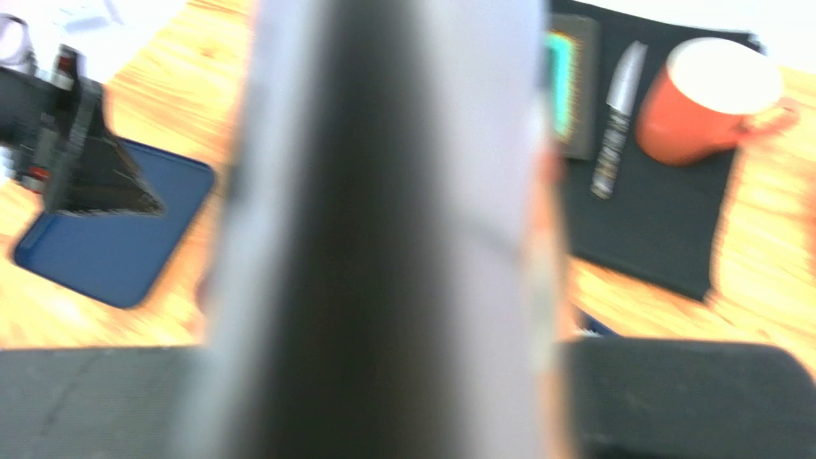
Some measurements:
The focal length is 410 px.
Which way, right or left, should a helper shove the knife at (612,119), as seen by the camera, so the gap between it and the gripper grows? Right
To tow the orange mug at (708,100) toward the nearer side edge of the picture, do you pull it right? Yes
